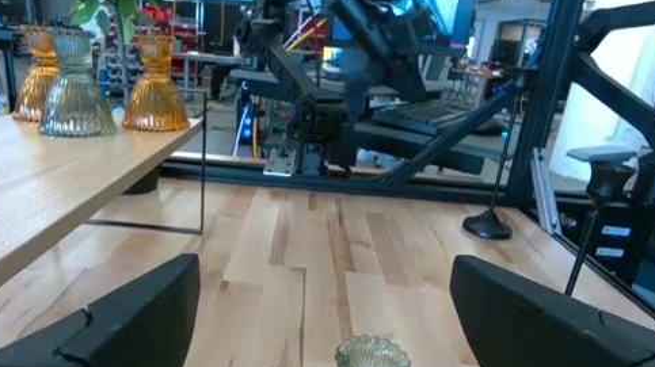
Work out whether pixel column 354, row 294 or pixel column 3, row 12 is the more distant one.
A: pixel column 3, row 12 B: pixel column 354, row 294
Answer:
A
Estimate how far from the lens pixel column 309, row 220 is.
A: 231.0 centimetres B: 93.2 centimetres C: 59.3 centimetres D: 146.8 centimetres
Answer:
C
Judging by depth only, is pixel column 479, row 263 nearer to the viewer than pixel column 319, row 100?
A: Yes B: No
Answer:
A
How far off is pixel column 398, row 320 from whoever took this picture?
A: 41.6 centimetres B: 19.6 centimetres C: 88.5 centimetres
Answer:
A
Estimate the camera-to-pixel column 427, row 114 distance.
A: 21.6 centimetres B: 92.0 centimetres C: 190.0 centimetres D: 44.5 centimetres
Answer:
B
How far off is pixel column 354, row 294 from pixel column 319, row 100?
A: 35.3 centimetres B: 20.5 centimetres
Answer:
A
